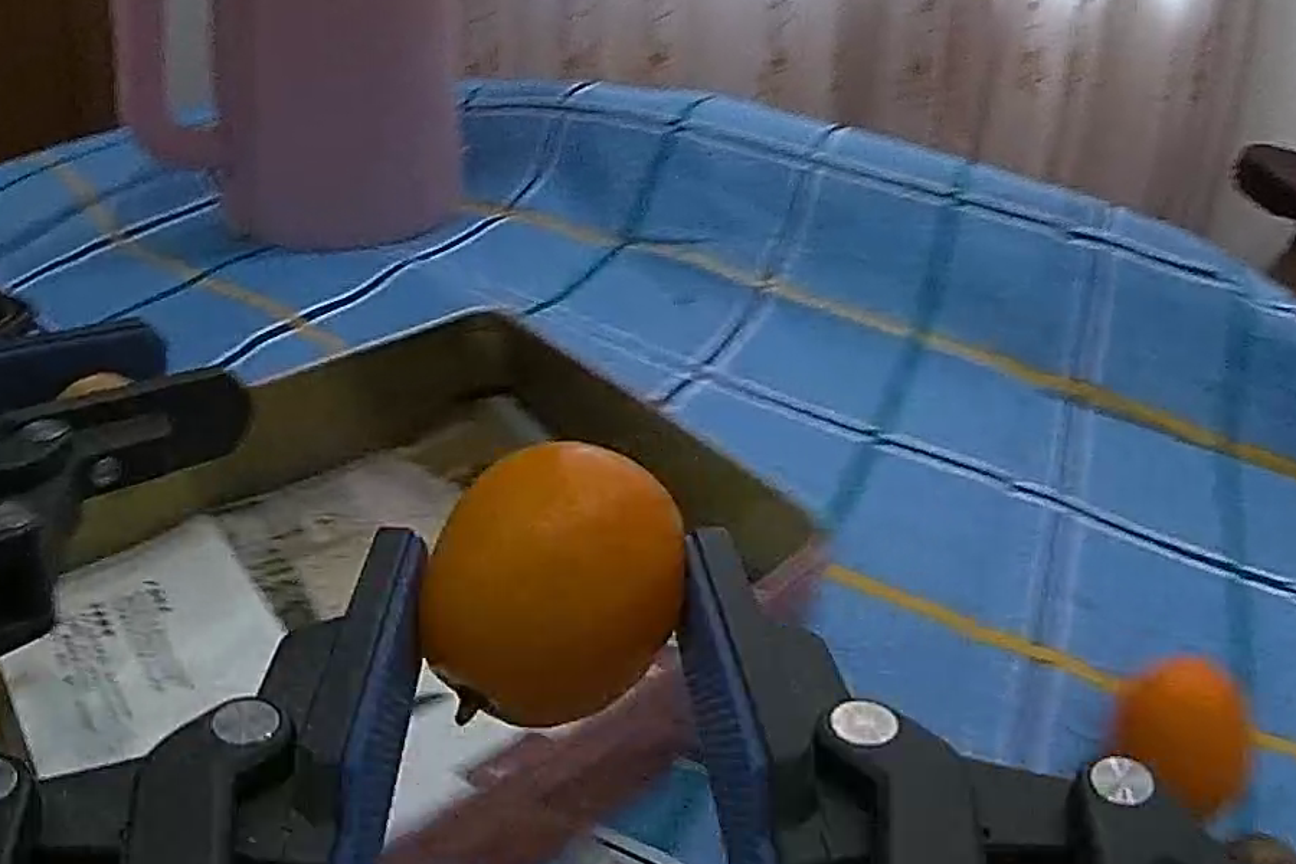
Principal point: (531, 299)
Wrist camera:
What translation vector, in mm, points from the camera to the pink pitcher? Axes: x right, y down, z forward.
-106, -91, 425
